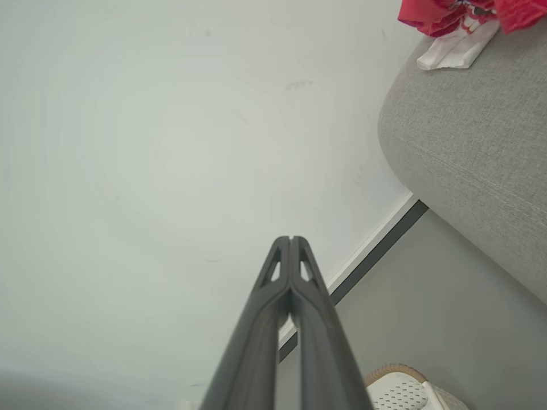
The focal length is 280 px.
range to the spot at pixel (271, 111): 21.3in
which nearer the spot at pixel (531, 42) vs the spot at pixel (220, 157): the spot at pixel (531, 42)
est. distance the spot at pixel (131, 162) to the spot at pixel (191, 214): 6.0in
the spot at pixel (131, 162) distance to camera: 22.2in
the spot at pixel (196, 169) camera range: 22.8in
measured depth of the spot at pixel (358, 138): 22.6in
Distance (the spot at pixel (196, 169), the spot at pixel (531, 42)): 20.5in
